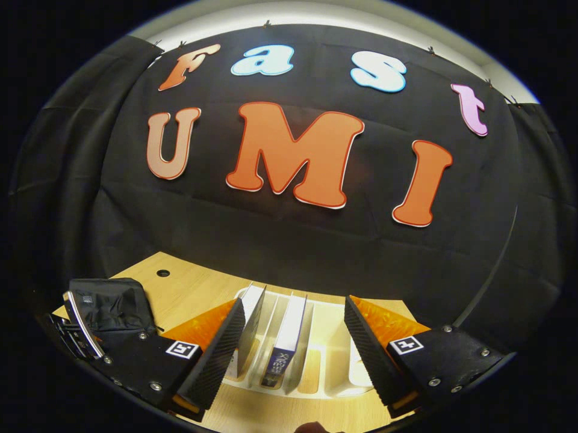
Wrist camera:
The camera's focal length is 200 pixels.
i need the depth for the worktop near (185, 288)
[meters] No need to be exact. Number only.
0.53

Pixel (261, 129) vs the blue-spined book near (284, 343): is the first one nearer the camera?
No.

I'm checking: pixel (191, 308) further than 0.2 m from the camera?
Yes.

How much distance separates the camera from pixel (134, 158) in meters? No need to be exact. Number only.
0.59

